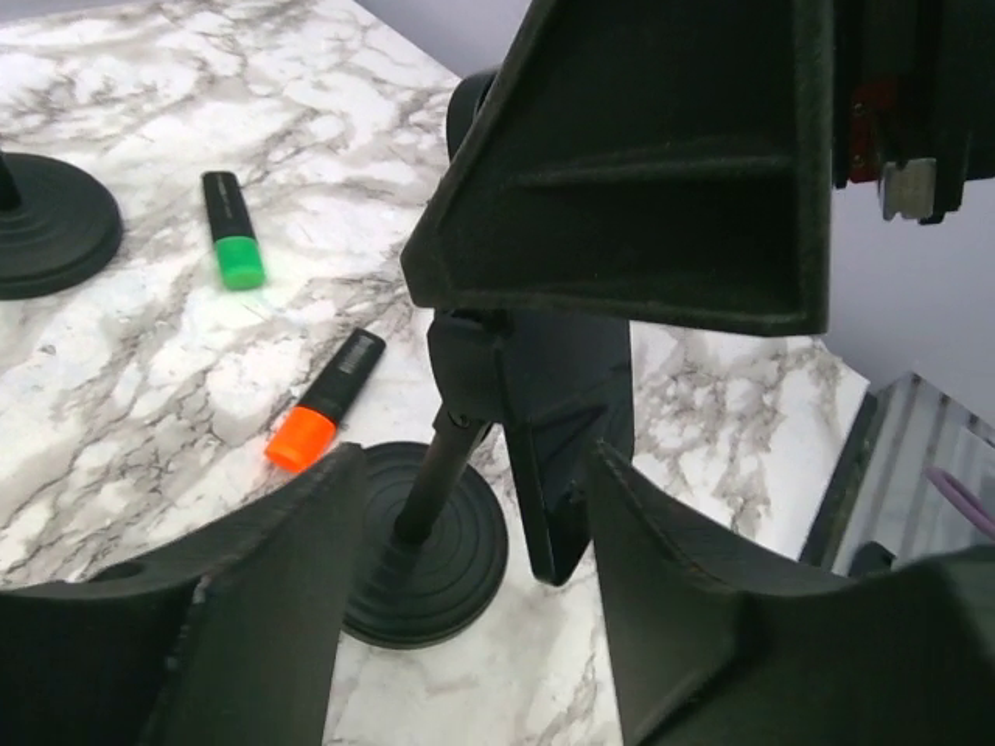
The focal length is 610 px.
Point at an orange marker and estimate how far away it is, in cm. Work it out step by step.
Position in the image: (305, 434)
Edge pixels: (309, 388), (345, 412)
Size in the image = √((345 - 309)² + (412 - 388)²) = 43 px
Actual size ≈ 2.5 cm
Depth = focal length · actual size / size in the image = 610 · 2.5 / 43 = 35.5 cm
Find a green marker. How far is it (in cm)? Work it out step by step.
Position in the image: (237, 247)
Edge pixels: (212, 235), (251, 225)
Size in the image = √((251 - 212)² + (235 - 225)²) = 40 px
Actual size ≈ 2.6 cm
Depth = focal length · actual size / size in the image = 610 · 2.6 / 40 = 39.6 cm
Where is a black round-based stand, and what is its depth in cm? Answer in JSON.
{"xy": [59, 218], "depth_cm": 36.4}
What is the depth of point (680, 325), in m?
0.10
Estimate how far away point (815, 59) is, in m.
0.07
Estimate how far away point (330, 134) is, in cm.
51.3
